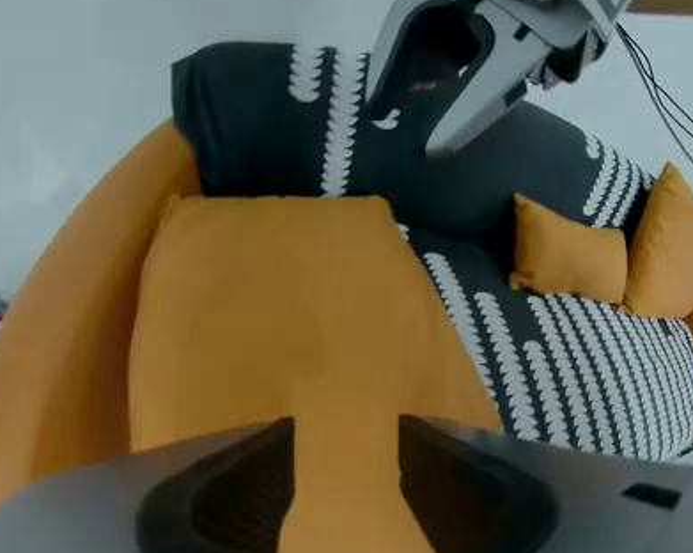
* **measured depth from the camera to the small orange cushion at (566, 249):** 42.1 centimeters
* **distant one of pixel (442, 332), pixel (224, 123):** pixel (224, 123)
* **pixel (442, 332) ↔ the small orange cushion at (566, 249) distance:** 37.2 centimeters
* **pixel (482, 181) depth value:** 45.4 centimeters
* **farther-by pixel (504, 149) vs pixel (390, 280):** 14.5 centimeters
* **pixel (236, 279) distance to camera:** 23.8 centimeters
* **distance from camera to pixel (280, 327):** 21.8 centimeters
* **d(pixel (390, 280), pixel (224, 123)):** 37.3 centimeters
